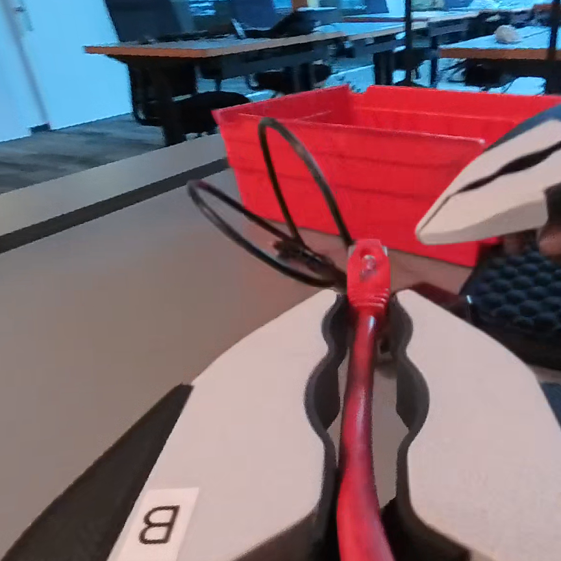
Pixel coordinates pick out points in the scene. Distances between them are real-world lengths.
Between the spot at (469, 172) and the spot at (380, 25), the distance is 406.7 centimeters.
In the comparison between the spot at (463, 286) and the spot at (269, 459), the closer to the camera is the spot at (269, 459).
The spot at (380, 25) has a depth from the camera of 385.7 centimeters.
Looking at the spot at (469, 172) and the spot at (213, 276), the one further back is the spot at (213, 276).
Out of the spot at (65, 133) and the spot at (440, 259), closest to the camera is the spot at (440, 259).
